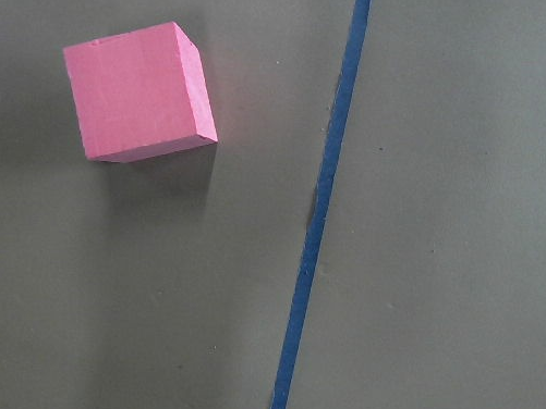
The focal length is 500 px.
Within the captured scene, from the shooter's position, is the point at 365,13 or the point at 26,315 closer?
the point at 365,13

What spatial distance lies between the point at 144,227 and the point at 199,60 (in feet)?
0.372

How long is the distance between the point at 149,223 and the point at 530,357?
258 mm

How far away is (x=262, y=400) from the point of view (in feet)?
1.084

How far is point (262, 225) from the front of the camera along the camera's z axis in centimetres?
32.5

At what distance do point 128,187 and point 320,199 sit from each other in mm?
125

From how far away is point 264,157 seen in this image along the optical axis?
322mm

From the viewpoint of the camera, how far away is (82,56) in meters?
0.265

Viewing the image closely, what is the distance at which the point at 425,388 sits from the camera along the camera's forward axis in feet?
1.063

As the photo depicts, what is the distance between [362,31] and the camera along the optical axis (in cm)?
31.5

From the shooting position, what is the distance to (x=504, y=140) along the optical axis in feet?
1.028

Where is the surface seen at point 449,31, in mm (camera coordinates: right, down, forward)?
(110, -109, 312)

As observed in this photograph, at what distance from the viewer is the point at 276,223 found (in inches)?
12.76

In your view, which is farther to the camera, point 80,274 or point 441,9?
point 80,274

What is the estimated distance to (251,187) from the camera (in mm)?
324

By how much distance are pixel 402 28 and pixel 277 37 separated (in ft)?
0.258

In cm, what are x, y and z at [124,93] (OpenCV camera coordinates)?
(-7.8, -5.9, 26.5)

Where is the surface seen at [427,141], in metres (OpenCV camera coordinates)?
(0.097, -0.040, 0.316)

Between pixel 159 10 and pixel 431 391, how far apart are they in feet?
0.984

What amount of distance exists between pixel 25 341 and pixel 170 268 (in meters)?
0.110
